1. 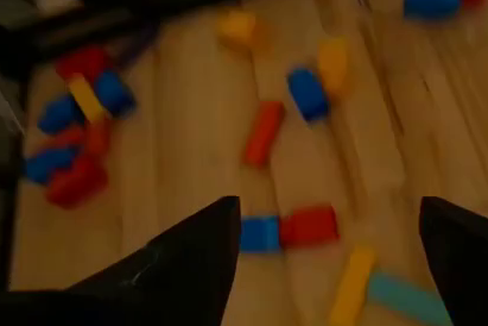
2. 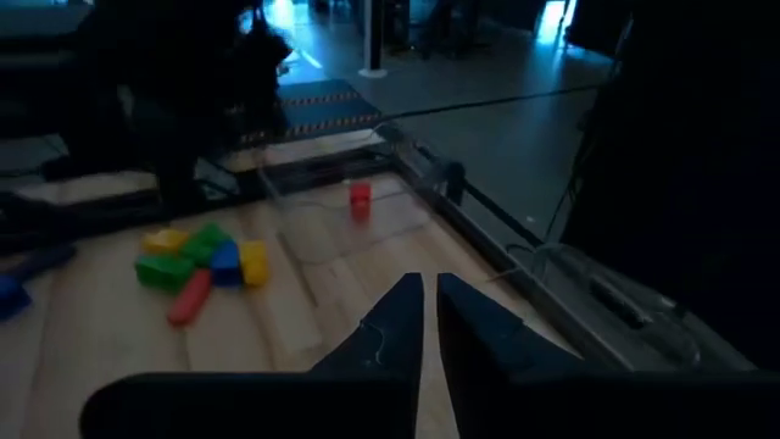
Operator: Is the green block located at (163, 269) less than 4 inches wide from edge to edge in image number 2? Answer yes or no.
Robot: Yes
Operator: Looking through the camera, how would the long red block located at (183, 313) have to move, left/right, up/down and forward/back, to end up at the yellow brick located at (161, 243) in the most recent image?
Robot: Left by 2.5 inches, up by 2.9 inches, forward by 2.5 inches
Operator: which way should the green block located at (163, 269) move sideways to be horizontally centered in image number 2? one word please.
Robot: Right
